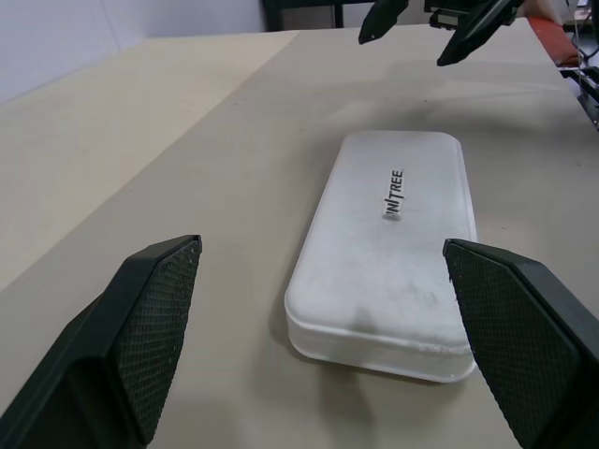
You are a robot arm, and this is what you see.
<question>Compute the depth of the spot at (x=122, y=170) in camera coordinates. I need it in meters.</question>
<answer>0.349 meters</answer>
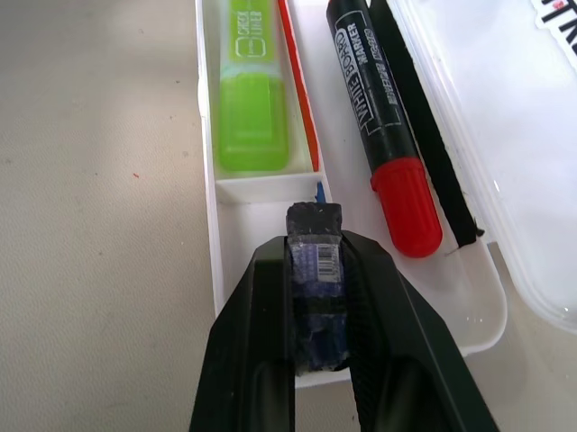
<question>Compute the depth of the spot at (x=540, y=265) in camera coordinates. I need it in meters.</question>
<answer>0.112 meters</answer>
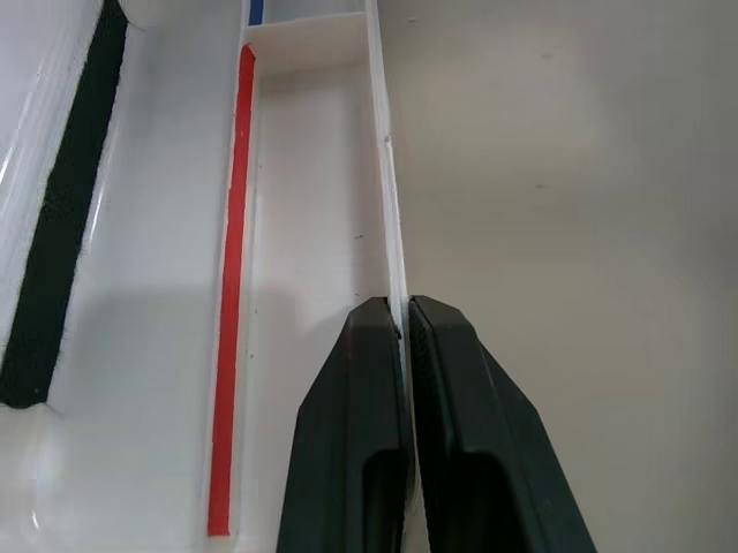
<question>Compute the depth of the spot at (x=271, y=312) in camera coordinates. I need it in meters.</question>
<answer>0.110 meters</answer>
